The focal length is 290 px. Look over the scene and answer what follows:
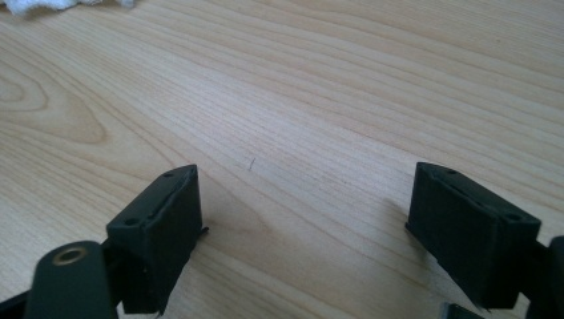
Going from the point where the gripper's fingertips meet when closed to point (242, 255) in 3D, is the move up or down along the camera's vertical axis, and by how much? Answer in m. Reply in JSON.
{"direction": "down", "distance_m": 0.024}

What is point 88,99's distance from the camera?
13.2 cm

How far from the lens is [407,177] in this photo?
0.373 ft

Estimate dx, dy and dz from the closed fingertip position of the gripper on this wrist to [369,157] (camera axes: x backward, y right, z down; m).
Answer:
(-0.006, 0.027, -0.009)

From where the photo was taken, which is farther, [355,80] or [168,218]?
[355,80]

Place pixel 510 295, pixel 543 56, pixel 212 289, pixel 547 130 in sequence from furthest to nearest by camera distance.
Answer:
pixel 543 56 > pixel 547 130 > pixel 212 289 > pixel 510 295

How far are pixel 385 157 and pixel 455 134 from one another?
3.5 cm

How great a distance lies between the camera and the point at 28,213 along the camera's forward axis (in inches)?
4.14

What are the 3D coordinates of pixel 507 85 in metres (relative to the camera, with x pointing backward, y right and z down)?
(-0.138, 0.109, -0.036)

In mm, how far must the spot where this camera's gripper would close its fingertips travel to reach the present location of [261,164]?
18

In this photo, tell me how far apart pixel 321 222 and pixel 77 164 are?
0.325ft

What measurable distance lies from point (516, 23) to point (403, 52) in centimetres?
7.3

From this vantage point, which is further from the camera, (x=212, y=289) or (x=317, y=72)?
(x=317, y=72)

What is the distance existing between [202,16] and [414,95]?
121 millimetres

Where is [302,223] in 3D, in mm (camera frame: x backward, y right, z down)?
(-104, 8, 23)

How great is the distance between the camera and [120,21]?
0.159 m

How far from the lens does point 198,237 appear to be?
0.102 metres

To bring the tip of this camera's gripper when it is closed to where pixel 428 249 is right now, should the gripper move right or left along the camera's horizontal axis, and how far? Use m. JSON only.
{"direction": "right", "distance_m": 0.033}

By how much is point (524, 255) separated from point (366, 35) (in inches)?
5.10

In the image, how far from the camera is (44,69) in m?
0.141

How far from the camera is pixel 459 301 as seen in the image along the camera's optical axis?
0.296ft

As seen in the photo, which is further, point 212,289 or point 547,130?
point 547,130

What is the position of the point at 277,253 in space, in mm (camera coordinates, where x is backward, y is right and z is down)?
(-99, -1, 32)

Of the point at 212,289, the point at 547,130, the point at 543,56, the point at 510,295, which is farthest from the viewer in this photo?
the point at 543,56

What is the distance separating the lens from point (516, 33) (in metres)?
0.156

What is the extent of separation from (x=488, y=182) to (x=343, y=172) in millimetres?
57

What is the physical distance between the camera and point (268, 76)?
13.9cm
